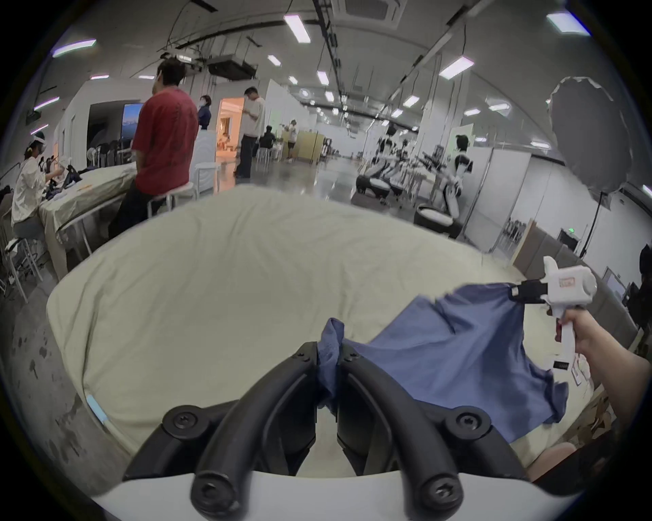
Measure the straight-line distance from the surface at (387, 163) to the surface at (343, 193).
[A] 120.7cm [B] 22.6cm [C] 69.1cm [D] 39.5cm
[A]

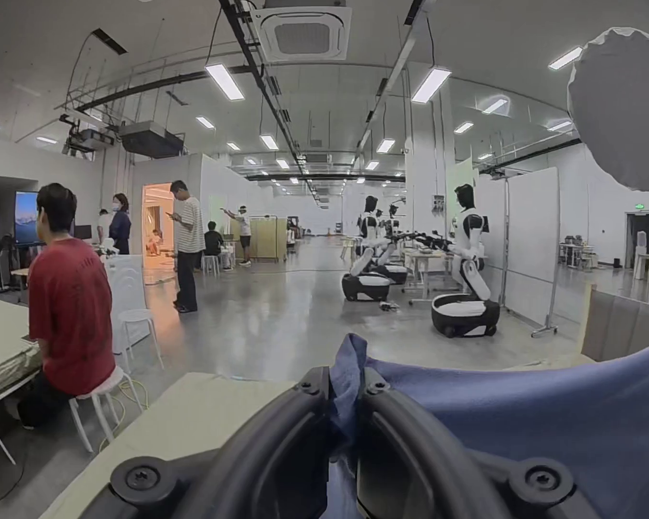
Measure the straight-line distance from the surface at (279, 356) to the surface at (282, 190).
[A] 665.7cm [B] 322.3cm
[A]

